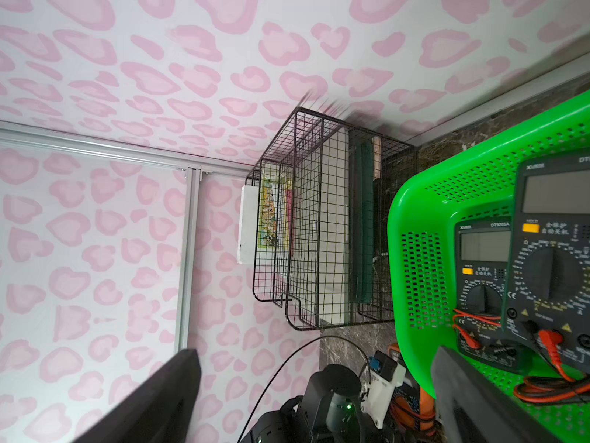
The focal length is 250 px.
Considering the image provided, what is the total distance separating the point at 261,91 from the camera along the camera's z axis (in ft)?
1.293

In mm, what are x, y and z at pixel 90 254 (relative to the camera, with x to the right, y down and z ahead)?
(-477, 72, 621)

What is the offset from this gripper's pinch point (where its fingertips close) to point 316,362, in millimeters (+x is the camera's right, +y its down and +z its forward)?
(64, 379, 710)

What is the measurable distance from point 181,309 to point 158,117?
0.424 meters

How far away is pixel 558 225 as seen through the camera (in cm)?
19.9

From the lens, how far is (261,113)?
1.500 feet

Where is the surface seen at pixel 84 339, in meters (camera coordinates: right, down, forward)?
(-0.482, 0.253, 0.611)

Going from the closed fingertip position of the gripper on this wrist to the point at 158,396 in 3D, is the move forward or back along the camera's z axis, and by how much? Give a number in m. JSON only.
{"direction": "back", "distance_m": 0.020}

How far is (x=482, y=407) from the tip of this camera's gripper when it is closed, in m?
0.053

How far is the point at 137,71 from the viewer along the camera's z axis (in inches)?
14.93

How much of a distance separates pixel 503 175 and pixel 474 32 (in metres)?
0.149

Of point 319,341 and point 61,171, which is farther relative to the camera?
point 319,341

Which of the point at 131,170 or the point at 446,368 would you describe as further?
the point at 131,170

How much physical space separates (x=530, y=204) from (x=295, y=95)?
331 mm

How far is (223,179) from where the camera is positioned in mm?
731

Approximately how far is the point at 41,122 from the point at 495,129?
33.54 inches

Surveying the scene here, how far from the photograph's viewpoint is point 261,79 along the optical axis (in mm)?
366

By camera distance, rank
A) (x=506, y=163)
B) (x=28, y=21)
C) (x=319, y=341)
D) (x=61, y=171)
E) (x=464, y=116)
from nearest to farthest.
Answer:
(x=506, y=163) → (x=28, y=21) → (x=464, y=116) → (x=61, y=171) → (x=319, y=341)

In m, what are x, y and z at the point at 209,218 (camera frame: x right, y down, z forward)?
(-0.236, -0.007, 0.715)

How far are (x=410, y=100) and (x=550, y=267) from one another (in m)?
0.278

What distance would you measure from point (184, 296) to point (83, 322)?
214 millimetres

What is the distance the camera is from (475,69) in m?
0.298

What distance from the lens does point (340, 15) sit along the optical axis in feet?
0.840

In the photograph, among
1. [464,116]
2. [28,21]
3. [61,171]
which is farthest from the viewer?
[61,171]

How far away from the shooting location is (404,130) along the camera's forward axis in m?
0.461

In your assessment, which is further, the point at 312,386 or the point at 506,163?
the point at 312,386

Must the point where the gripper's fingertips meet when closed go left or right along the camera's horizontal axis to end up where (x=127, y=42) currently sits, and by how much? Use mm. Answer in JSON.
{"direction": "left", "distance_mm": 217}
